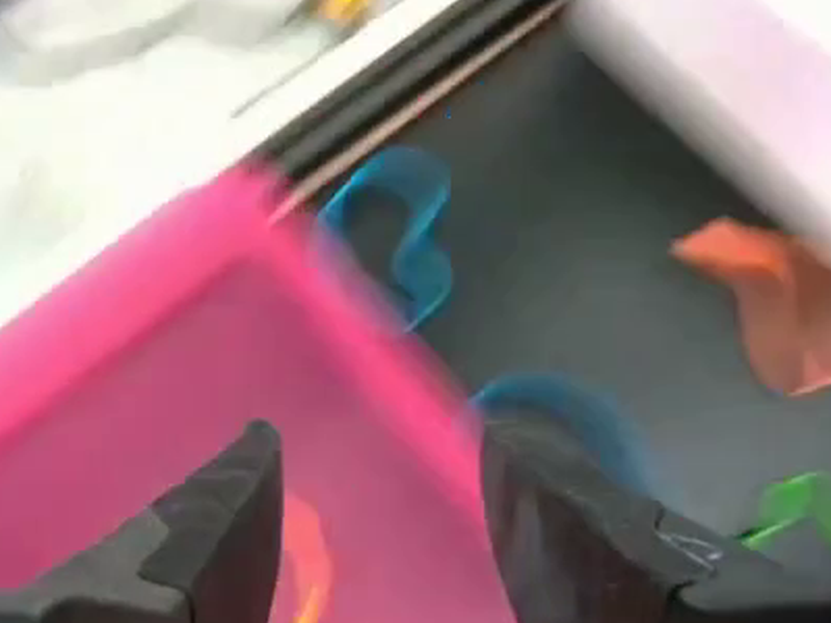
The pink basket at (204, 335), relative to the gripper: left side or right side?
left
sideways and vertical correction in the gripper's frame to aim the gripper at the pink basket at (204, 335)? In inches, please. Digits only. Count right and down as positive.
[-2.3, 1.5]
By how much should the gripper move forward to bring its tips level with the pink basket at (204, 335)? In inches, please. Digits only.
6.2
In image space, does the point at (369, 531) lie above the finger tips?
no
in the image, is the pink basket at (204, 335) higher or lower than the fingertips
higher
